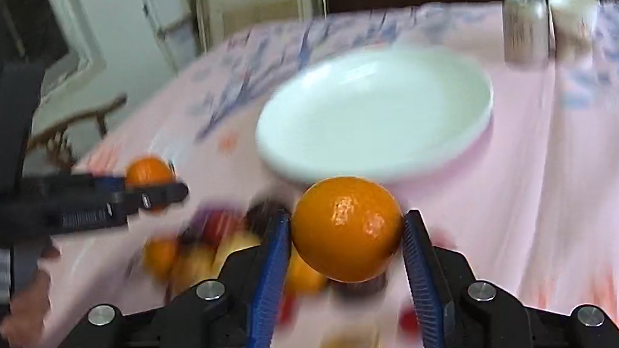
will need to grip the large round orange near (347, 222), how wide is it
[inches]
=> Maybe 1.3 in.
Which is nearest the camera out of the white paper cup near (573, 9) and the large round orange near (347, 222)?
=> The large round orange is nearer.
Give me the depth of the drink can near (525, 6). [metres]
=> It's 0.412 m away.
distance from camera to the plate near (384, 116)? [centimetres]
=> Approximately 41.9 cm.
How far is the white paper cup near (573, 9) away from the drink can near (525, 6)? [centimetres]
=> My estimate is 6.2 cm.
